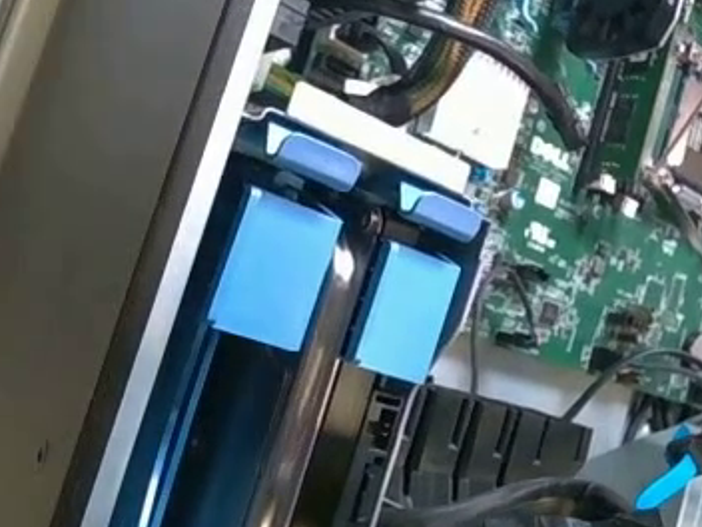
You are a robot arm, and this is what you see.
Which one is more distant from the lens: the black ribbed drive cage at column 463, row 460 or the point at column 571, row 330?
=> The point at column 571, row 330.
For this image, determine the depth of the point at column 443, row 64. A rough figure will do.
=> Approx. 23 centimetres.
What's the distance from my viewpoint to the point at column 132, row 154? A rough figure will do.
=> Approx. 14 centimetres.
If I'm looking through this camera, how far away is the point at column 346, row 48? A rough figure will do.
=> Approx. 29 centimetres.
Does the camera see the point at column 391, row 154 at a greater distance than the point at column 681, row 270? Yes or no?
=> No.
